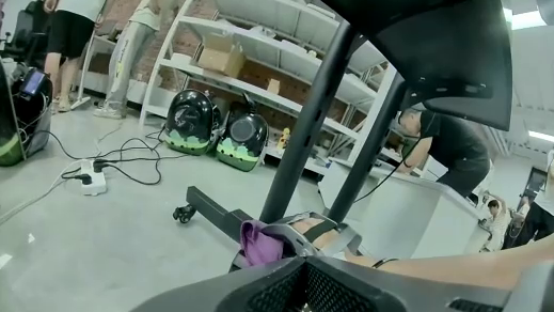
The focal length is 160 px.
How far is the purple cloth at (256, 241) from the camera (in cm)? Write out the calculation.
Actual size: about 5.6 cm
Edge pixels: (242, 246), (273, 237)
Size in the image = sqrt((273 - 242)^2 + (246 - 237)^2) = 32 px
Depth = focal length * actual size / size in the image = 160 * 5.6 / 32 = 28.0 cm
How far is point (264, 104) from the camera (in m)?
1.774
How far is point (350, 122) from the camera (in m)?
1.997
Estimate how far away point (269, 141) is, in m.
1.575
